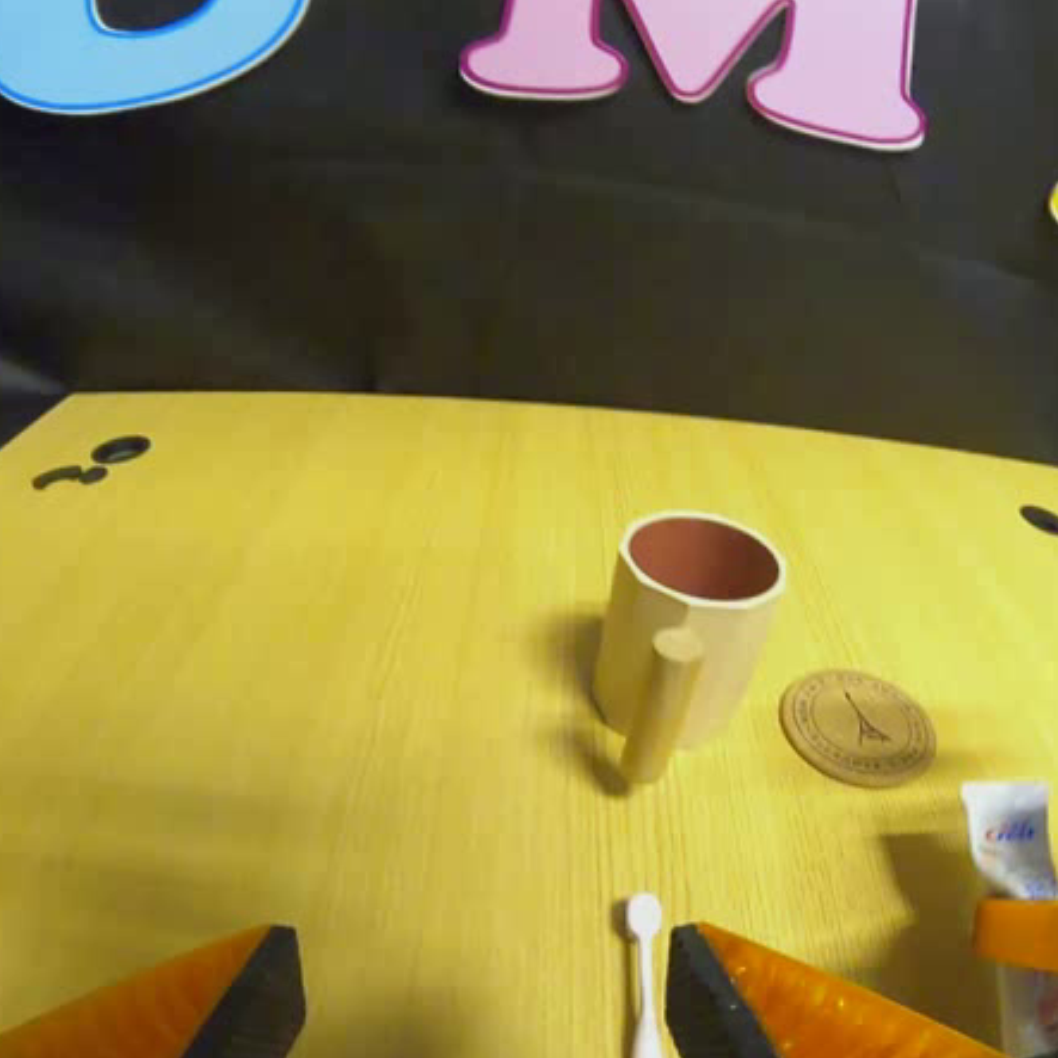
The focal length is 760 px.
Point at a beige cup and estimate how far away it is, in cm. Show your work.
Pixel: (696, 564)
Edge pixels: (608, 610), (759, 646)
Size in the image = sqrt((759 - 608)**2 + (646 - 610)**2) = 155 px
True size ~ 7.1 cm
Depth = focal length * true size / size in the image = 760 * 7.1 / 155 = 34.8 cm
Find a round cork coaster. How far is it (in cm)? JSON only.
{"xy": [853, 720], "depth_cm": 38.2}
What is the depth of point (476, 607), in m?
0.46
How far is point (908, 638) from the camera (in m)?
0.44
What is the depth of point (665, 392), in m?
0.65
